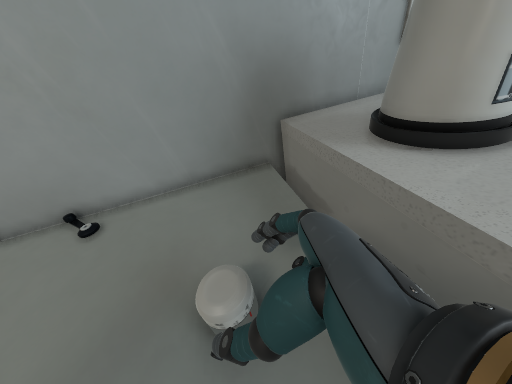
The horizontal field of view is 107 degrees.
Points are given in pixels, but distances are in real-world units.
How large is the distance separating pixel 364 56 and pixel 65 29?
606 mm

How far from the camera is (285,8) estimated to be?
377 millimetres

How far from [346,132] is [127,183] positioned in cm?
50.7

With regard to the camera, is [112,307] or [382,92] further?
[382,92]

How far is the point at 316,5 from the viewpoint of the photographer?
0.389m

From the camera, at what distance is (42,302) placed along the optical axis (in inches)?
11.67

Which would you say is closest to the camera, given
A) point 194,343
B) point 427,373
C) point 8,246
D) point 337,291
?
point 427,373

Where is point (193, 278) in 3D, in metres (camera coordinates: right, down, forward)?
(-0.094, 0.130, 0.285)

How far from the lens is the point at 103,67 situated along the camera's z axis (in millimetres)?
347

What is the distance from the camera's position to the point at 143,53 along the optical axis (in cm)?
35.3

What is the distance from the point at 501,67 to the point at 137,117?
55.4cm

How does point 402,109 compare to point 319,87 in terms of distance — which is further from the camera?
point 319,87

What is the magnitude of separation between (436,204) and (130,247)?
46.0 centimetres

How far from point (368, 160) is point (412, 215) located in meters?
0.091

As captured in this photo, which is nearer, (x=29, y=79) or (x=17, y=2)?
(x=17, y=2)

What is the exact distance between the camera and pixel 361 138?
1.060 ft

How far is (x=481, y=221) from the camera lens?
0.158 m

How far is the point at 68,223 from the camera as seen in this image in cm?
46.8

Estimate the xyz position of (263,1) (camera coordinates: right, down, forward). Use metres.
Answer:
(0.014, -0.364, 0.362)

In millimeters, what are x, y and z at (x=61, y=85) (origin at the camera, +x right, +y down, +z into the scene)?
(-353, -193, 344)

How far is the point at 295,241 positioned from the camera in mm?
308

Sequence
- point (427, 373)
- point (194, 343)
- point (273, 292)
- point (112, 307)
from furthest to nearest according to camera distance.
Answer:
point (112, 307), point (194, 343), point (273, 292), point (427, 373)

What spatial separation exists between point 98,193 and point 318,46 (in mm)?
622
